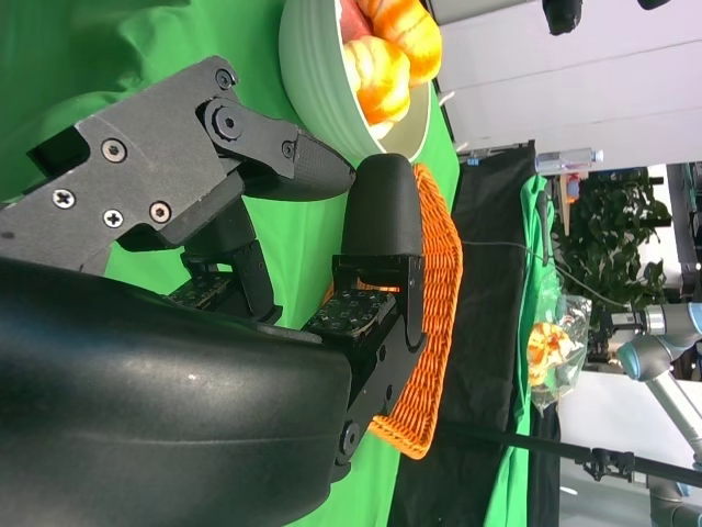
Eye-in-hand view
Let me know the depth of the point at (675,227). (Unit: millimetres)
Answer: 4371 millimetres.
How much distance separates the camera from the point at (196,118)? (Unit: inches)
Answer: 4.3 inches.
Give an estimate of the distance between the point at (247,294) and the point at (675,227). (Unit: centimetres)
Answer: 538.0 centimetres.
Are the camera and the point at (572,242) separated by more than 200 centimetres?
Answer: Yes.
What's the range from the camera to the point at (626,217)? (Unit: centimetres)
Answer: 399.6 centimetres.
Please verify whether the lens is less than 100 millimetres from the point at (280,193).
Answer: No.
